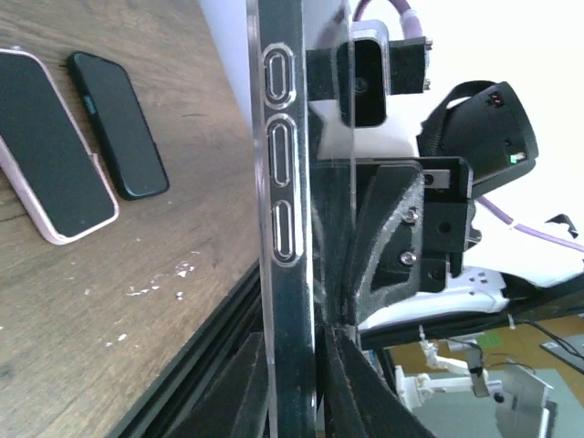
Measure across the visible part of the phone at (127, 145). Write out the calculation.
Actual size ≈ 15.4 cm
Edges: (91, 54), (148, 196)
Apparent size = √((148 - 91)² + (196 - 54)²) = 153 px
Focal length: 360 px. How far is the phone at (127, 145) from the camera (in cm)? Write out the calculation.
Distance = focal length × actual size / apparent size = 360 × 15.4 / 153 = 36.2 cm
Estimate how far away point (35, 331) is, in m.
0.247
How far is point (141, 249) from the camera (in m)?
0.365
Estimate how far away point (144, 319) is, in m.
0.341
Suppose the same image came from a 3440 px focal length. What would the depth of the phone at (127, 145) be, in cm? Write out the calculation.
Distance = focal length × actual size / apparent size = 3440 × 15.4 / 153 = 346.2 cm
